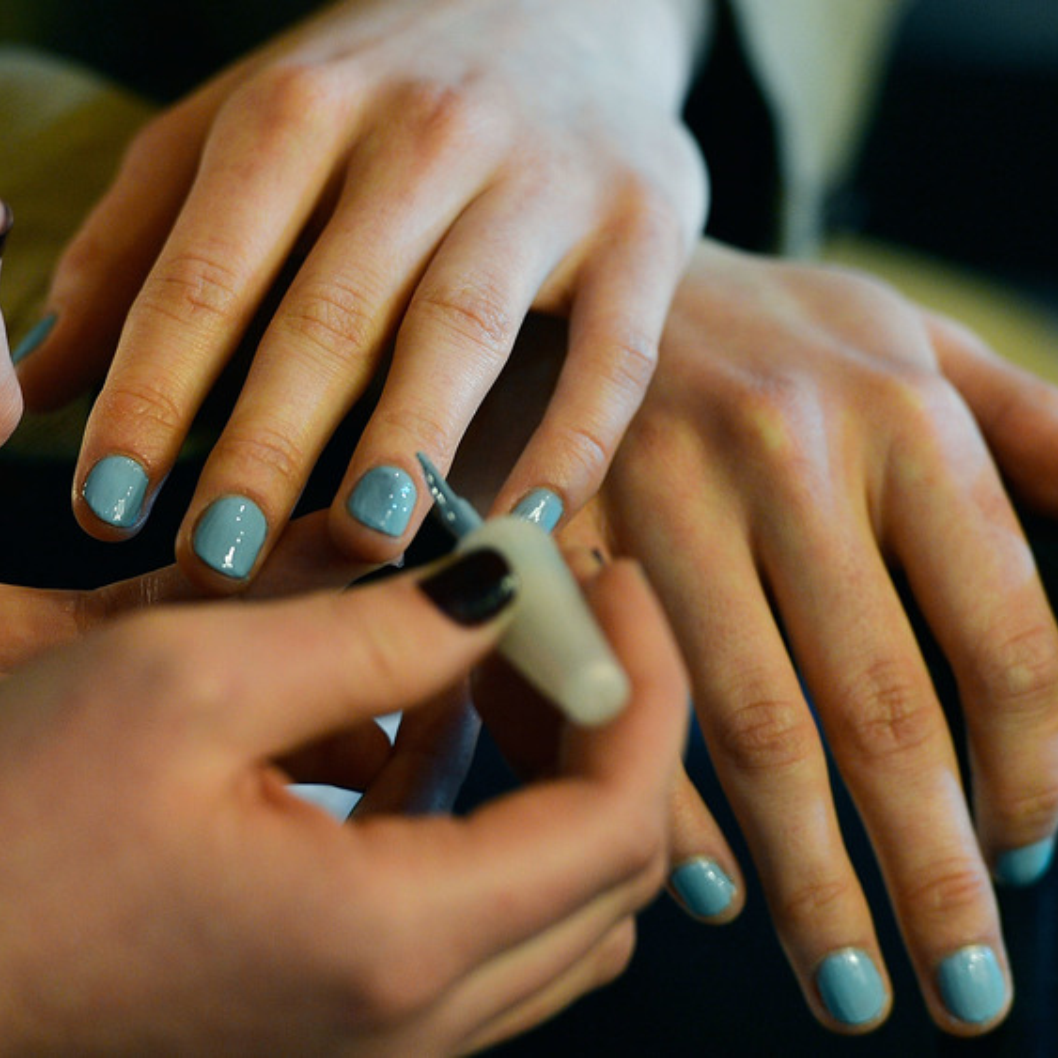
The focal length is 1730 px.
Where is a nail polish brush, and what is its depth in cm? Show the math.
Pixel: (542, 611)
Edge pixels: (420, 453), (611, 716)
Span in the image = sqrt((611 - 420)**2 + (716 - 453)**2) = 325 px
Physical span ~ 5.3 cm
Depth = focal length * physical span / span in the image = 1730 * 5.3 / 325 = 28.2 cm
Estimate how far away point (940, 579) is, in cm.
37.4
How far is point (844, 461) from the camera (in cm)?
39.3
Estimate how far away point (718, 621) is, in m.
0.378
